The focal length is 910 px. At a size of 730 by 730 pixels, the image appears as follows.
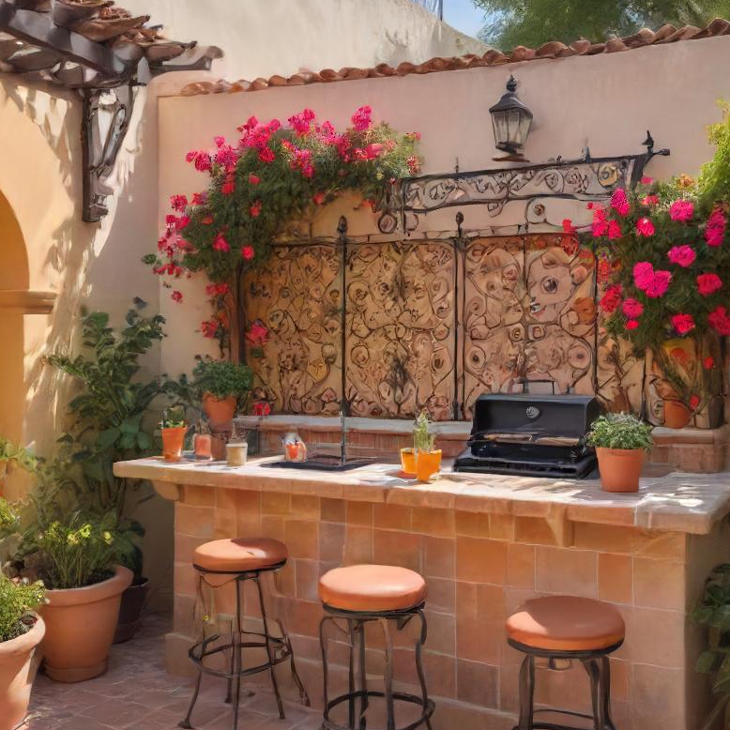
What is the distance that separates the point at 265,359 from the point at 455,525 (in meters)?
2.39

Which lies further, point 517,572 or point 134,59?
point 134,59

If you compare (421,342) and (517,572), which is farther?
(421,342)

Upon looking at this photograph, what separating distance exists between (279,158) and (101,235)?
143 centimetres

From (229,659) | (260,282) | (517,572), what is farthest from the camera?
(260,282)

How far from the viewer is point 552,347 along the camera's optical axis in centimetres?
561

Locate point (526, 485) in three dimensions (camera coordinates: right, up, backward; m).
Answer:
(0.82, -0.61, -4.59)

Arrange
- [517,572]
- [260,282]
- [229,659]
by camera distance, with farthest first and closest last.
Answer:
[260,282] > [229,659] > [517,572]

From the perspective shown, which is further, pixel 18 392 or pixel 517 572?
pixel 18 392

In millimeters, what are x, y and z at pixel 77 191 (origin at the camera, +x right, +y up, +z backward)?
(-1997, 1202, -6249)

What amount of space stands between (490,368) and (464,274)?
63 centimetres

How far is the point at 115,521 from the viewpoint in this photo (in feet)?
19.5

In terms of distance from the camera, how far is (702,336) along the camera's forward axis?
194 inches

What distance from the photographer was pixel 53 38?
203 inches

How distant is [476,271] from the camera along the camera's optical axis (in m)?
5.83

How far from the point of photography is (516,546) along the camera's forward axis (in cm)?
456

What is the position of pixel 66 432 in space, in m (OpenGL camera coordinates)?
(-2.06, -0.46, -6.22)

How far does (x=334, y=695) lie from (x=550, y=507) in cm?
178

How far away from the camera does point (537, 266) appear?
5.65 meters

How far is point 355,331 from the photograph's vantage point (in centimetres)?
623

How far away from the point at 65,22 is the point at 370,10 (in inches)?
239

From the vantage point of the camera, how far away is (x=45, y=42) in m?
5.11

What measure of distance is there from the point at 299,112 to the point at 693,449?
3.52m
